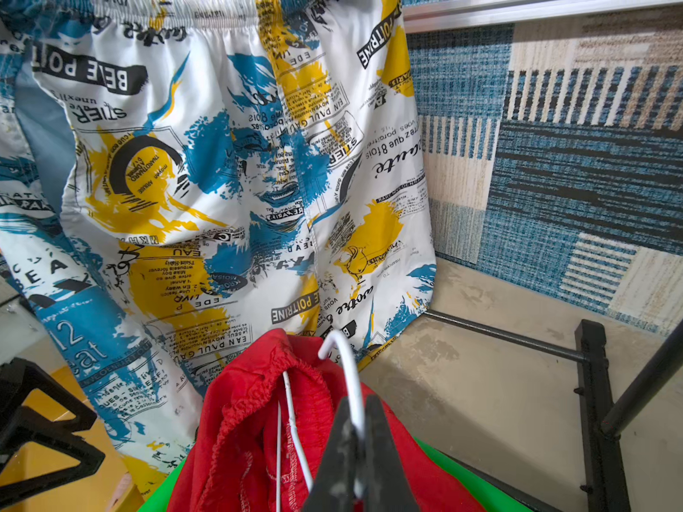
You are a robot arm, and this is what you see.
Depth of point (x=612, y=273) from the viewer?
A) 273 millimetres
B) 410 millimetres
B)
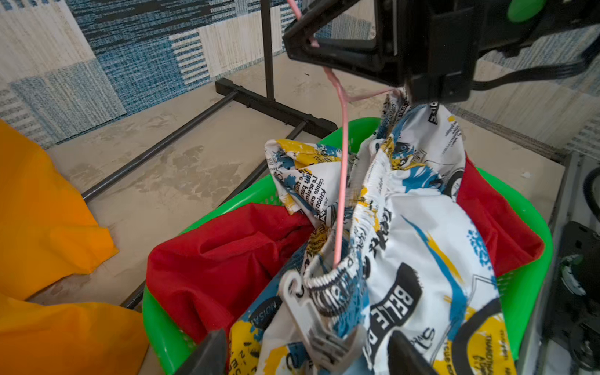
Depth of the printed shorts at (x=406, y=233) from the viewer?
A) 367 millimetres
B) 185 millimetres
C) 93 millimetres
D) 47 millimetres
B)
